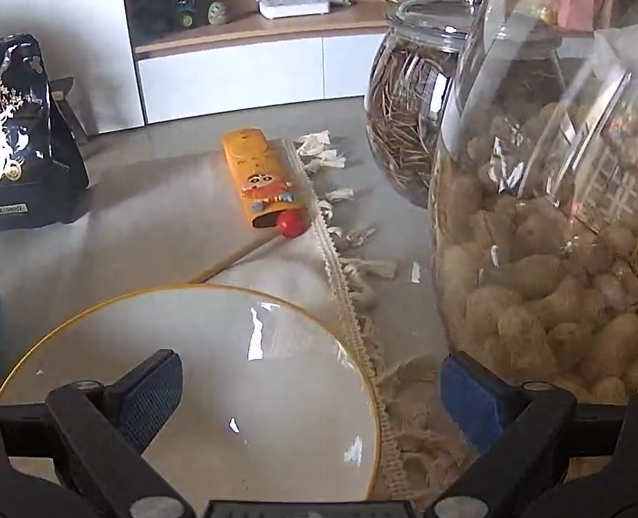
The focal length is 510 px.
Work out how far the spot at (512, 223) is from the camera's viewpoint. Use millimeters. Depth: 180 millimeters.
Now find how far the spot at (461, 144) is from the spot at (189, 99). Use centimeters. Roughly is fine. roughly 146 centimeters
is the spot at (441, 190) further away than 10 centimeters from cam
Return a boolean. True
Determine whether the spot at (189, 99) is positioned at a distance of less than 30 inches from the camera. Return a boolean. False
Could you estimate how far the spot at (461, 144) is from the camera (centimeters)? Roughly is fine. Roughly 21 centimeters from the viewpoint.
